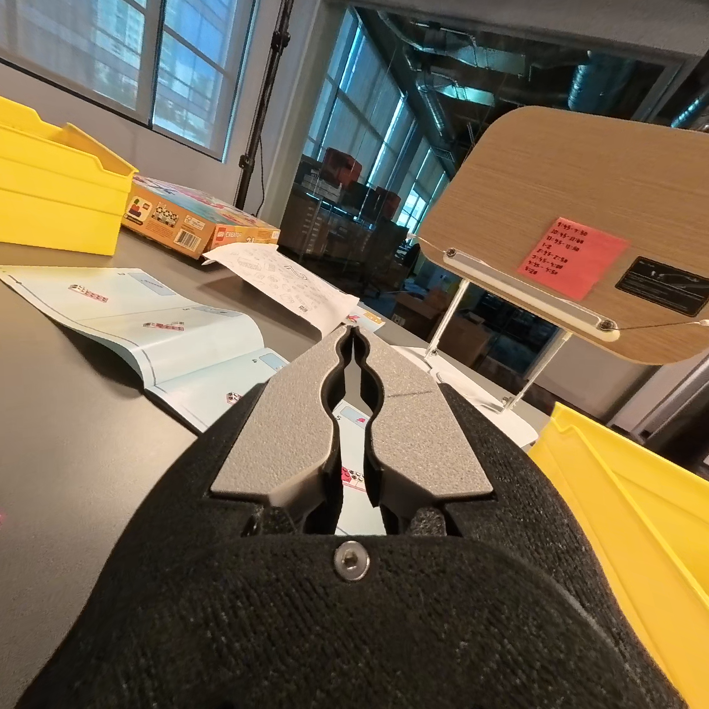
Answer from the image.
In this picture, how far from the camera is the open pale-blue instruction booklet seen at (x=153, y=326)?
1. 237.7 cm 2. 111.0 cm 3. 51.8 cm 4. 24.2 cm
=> 4
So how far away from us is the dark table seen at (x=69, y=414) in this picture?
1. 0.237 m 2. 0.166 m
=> 2
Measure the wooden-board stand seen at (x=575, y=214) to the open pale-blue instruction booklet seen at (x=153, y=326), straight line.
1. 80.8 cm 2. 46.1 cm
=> 2
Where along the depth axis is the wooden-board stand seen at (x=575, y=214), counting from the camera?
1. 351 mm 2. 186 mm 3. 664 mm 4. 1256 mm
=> 1
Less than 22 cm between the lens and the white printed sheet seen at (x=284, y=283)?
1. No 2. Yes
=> 1
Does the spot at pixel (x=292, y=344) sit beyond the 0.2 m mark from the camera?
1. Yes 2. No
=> 1
